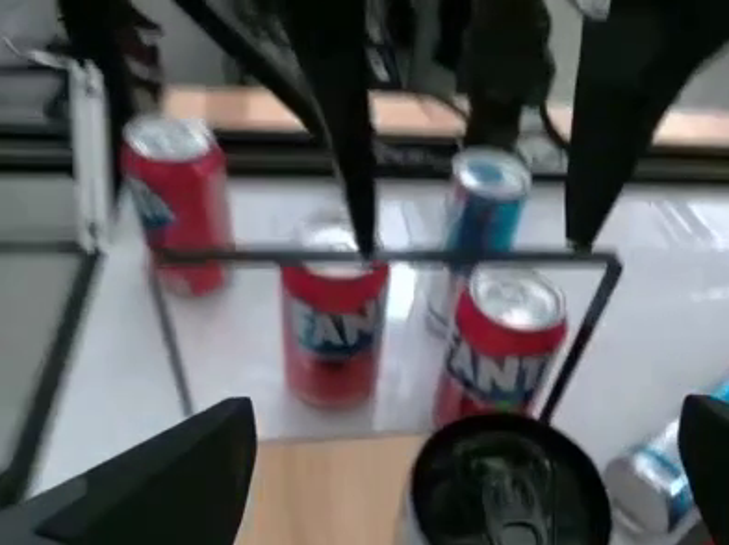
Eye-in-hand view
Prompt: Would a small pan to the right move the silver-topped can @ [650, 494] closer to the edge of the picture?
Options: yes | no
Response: no

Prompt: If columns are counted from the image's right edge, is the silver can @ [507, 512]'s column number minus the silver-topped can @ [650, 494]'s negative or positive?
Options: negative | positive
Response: positive

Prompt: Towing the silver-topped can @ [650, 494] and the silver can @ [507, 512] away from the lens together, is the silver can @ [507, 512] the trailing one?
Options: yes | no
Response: yes

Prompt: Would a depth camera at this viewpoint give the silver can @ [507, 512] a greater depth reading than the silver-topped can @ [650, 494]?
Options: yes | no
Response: no

